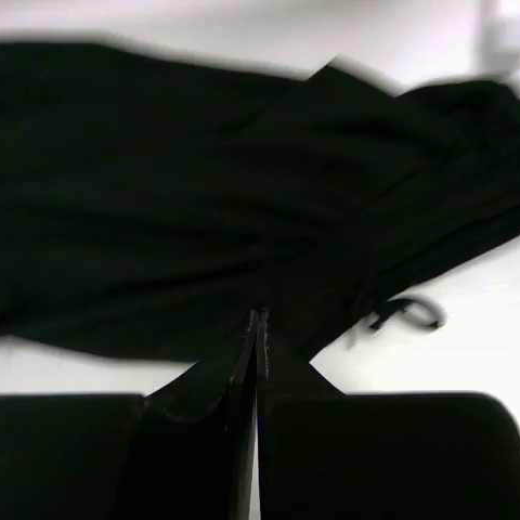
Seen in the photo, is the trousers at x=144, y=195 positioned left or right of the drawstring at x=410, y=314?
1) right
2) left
2) left
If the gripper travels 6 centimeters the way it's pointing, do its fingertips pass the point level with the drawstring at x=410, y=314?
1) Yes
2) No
2) No
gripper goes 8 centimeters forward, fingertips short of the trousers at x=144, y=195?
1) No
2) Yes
2) Yes
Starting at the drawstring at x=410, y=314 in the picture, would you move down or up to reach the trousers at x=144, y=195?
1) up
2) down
1) up
